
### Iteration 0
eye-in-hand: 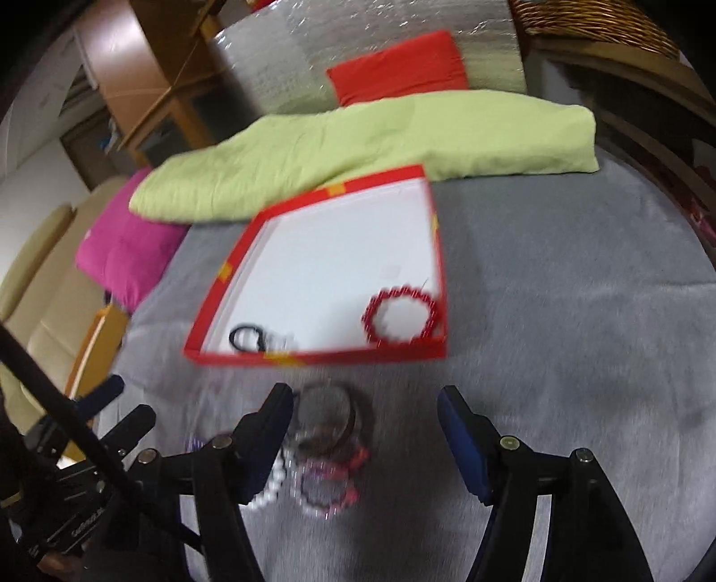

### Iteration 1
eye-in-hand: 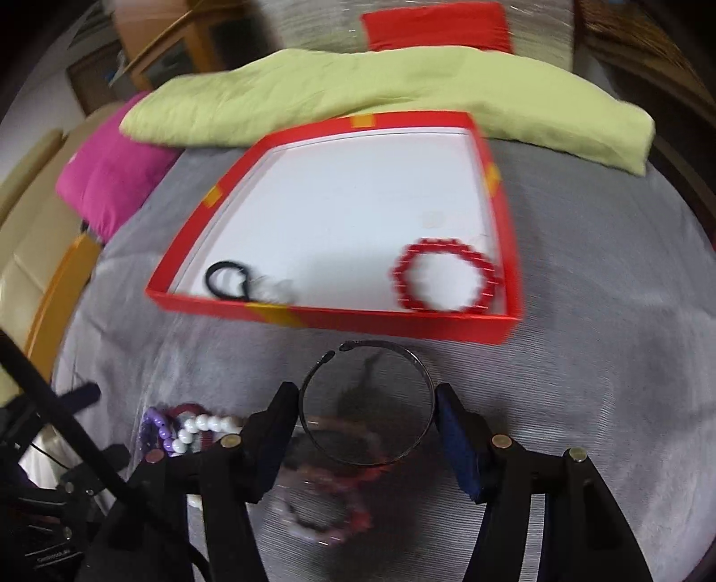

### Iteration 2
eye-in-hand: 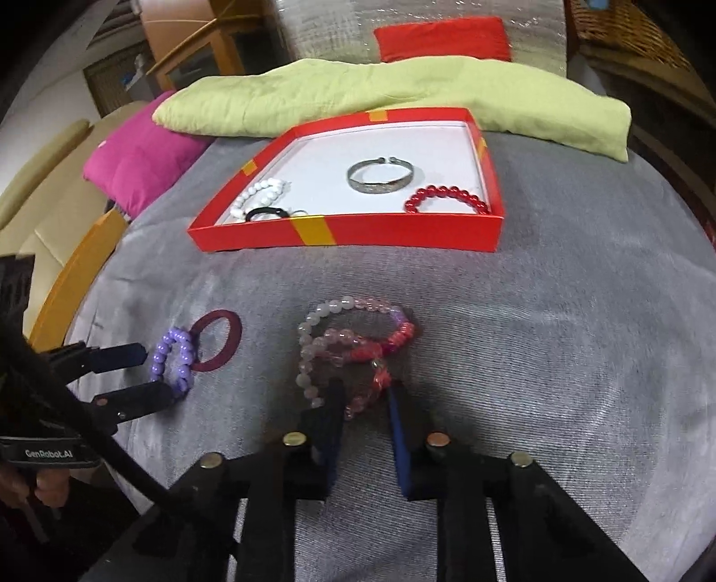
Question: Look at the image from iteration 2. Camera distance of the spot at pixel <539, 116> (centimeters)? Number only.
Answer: 23.9

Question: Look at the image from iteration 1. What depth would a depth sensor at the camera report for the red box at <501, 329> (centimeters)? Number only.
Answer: 12.1

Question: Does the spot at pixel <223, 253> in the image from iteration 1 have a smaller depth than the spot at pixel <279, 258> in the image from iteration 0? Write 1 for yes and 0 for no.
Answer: 1

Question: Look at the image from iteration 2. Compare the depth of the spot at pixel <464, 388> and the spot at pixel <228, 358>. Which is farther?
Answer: spot at pixel <228, 358>

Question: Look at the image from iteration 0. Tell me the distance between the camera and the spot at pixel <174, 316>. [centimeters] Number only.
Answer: 36.3

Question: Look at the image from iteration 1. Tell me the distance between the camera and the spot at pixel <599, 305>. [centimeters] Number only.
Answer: 13.5

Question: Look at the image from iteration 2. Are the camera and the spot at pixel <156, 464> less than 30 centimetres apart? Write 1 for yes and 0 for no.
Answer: 1

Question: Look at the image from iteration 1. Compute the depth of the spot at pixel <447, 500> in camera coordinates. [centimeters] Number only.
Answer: 10.3

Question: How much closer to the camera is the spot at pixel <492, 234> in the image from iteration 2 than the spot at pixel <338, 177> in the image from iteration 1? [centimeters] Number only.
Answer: 8.3

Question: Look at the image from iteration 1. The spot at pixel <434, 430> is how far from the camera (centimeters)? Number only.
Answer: 12.2

